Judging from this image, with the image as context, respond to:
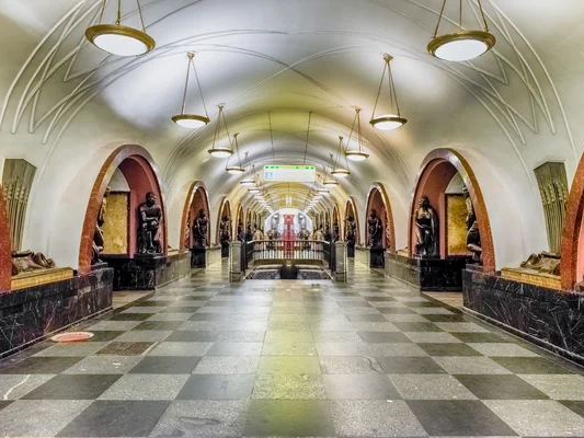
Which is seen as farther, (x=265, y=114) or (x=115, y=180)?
(x=265, y=114)

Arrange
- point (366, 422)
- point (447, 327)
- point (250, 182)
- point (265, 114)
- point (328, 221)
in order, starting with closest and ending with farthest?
point (366, 422)
point (447, 327)
point (265, 114)
point (250, 182)
point (328, 221)

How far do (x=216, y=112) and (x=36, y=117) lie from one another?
5.25 metres

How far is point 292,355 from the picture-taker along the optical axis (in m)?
4.73

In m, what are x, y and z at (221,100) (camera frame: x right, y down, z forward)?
(-1.69, -2.86, 10.40)

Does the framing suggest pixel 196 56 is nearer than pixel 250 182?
Yes

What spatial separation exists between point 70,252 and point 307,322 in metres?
4.18

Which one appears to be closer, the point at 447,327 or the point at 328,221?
the point at 447,327

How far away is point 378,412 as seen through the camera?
3.24m

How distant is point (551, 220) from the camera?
686 cm

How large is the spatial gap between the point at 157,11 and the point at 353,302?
5.99 m

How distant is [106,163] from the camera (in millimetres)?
8163

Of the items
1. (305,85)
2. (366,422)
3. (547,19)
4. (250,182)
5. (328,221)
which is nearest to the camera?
(366,422)

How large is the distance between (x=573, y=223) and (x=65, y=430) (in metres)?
5.42

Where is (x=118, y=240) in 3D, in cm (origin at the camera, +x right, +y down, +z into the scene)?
(-418, 52, 1046)

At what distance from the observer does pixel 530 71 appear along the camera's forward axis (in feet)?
19.2

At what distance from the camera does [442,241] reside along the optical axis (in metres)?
10.5

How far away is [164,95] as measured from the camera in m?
8.71

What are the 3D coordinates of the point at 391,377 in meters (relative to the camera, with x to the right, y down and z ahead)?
(0.94, 1.49, 4.05)

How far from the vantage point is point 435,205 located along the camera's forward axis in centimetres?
1091

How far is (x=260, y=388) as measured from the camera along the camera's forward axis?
12.2ft

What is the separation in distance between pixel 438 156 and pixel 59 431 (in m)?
8.54

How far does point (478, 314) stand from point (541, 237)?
177 centimetres
